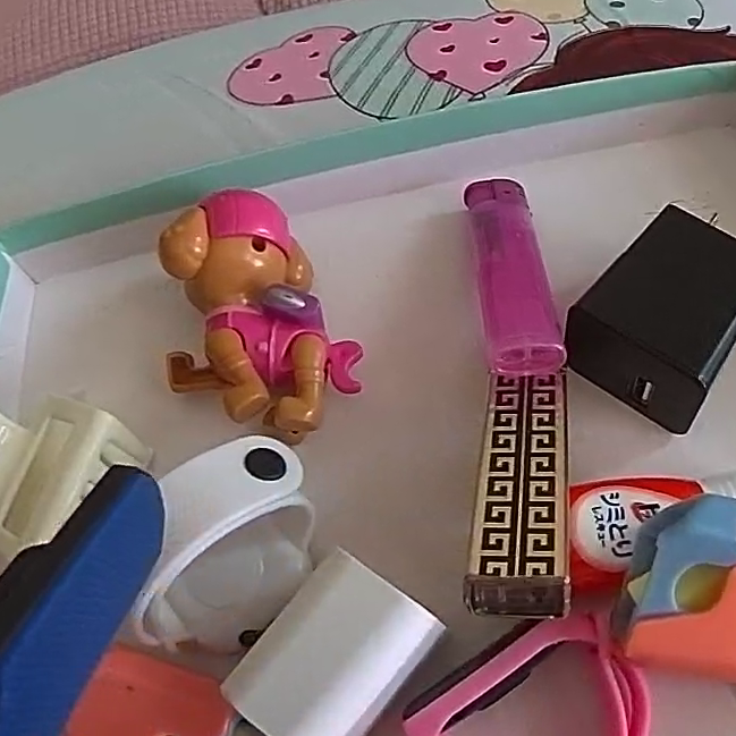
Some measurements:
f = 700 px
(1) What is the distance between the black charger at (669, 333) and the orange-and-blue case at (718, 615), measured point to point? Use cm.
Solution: It comes to 7.1 cm.
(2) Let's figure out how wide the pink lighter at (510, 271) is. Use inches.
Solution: It measures about 0.8 in.
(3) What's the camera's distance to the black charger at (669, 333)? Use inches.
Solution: I'd say 6.6 in.
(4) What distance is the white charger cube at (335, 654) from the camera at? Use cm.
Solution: The camera is 12.0 cm from the white charger cube at (335, 654).
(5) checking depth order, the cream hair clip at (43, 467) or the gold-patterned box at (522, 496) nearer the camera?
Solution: The gold-patterned box is closest.
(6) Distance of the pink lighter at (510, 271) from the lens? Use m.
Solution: Maybe 0.195 m.
